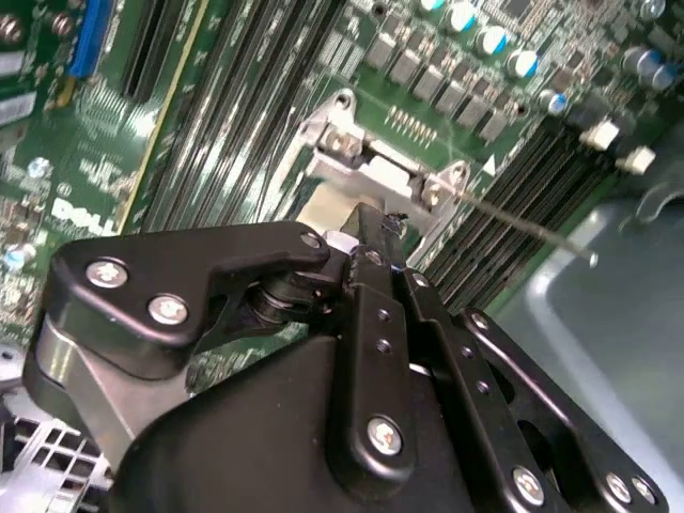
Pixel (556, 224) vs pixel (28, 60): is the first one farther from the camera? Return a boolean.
true
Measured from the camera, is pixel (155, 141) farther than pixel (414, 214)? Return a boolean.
false
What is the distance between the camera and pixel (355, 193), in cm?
16.8cm
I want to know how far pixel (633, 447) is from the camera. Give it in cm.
13.3cm
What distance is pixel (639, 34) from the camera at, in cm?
15.1cm
